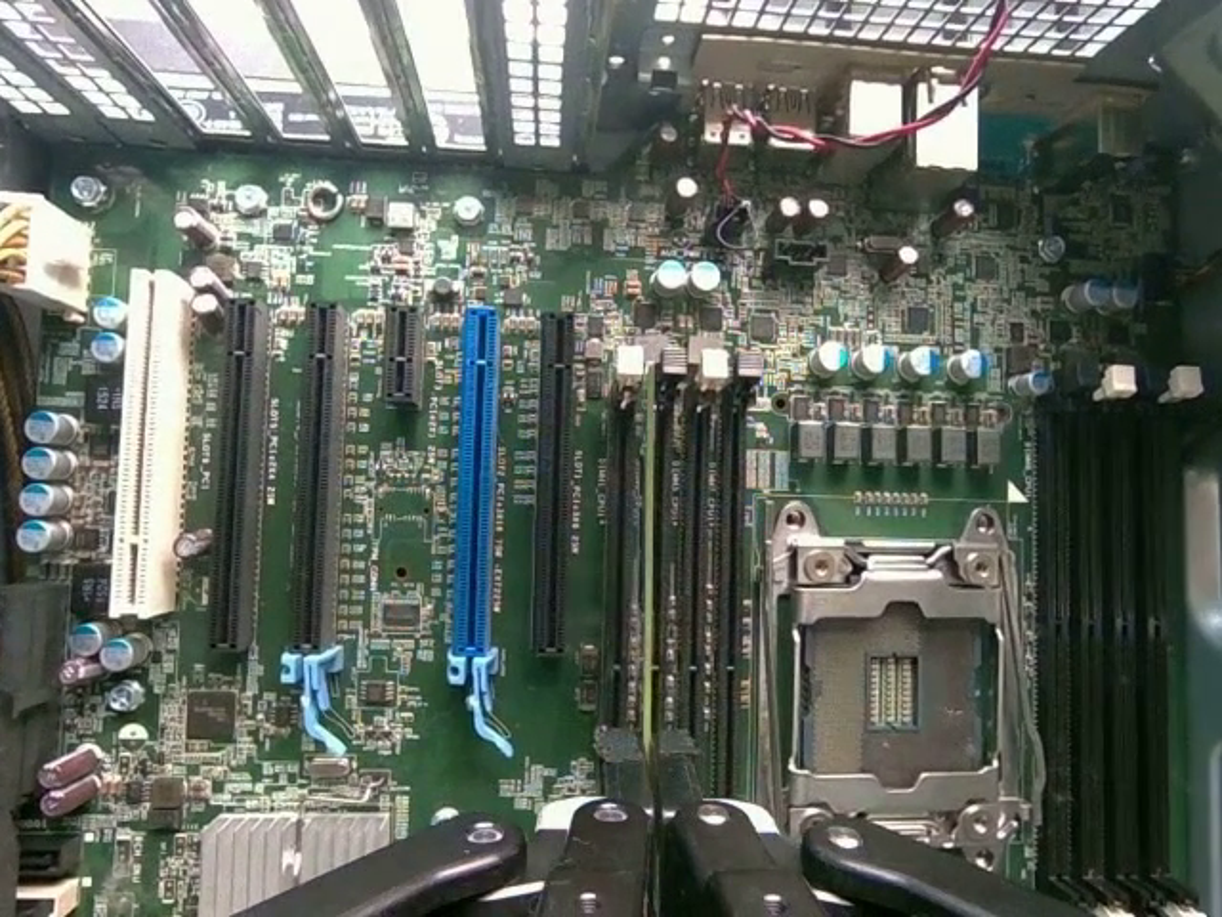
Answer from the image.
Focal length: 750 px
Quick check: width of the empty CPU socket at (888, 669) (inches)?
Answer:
Approximately 2.0 in.
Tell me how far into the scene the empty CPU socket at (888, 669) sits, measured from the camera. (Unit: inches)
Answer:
Somewhere near 8.3 in.
